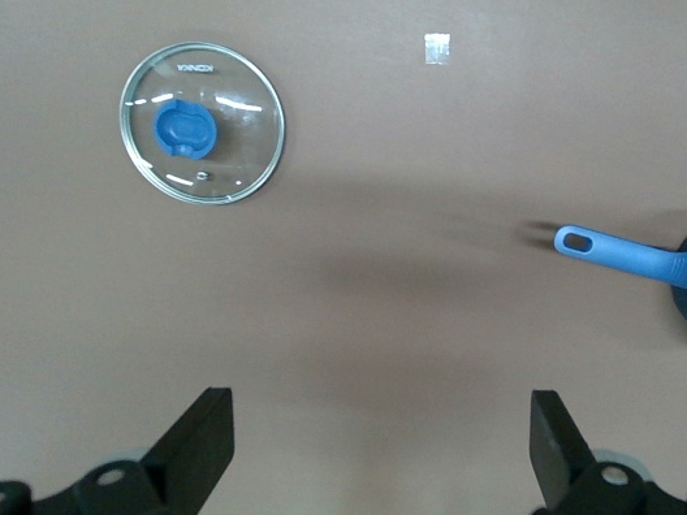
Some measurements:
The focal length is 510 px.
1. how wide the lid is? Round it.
0.17 m
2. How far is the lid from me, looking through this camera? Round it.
0.49 m
